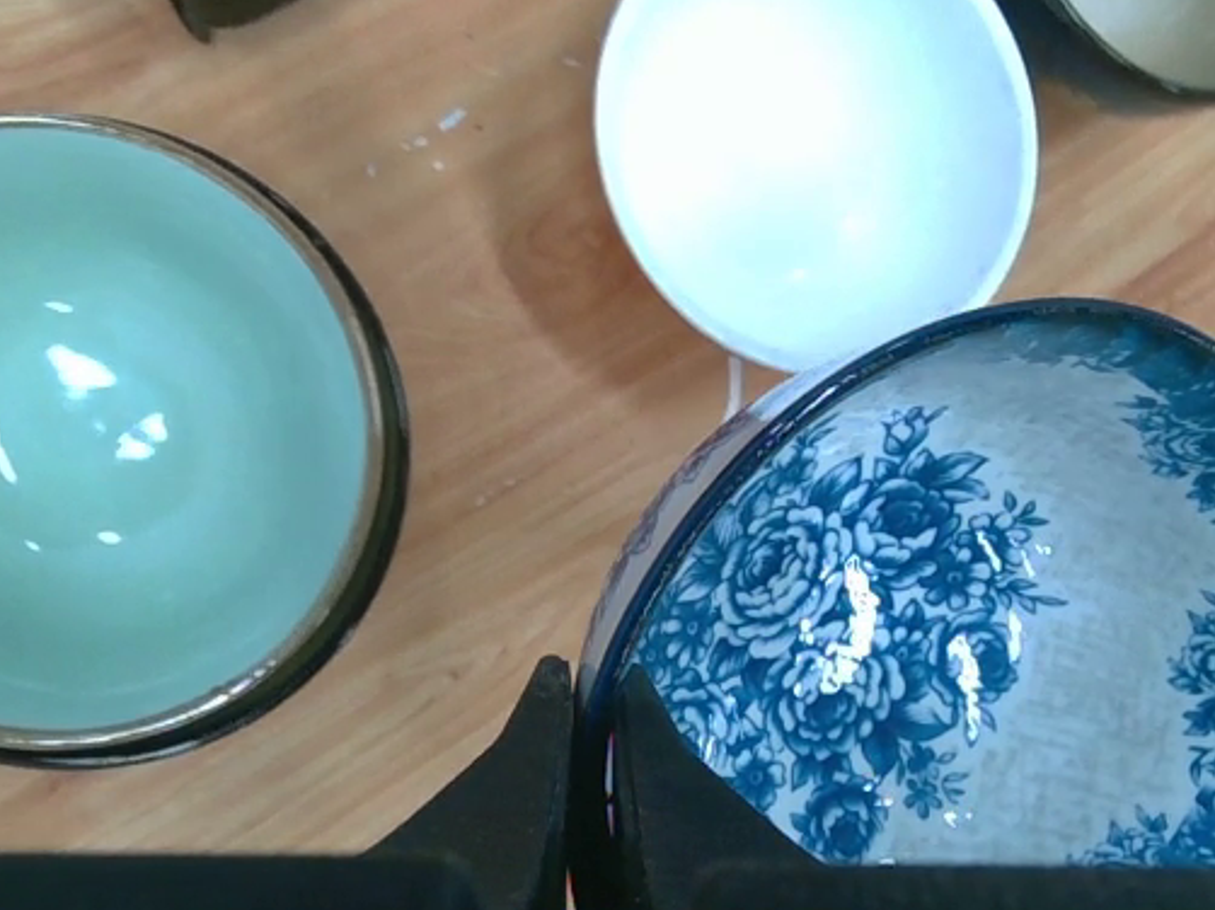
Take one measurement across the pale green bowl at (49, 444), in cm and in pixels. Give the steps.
Real size: about 12.1 cm
Edge pixels: (49, 117), (49, 758)
Size in the image = 758 - 117 = 641 px
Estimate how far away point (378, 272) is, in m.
0.282
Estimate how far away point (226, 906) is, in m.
0.034
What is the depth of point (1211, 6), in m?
0.305
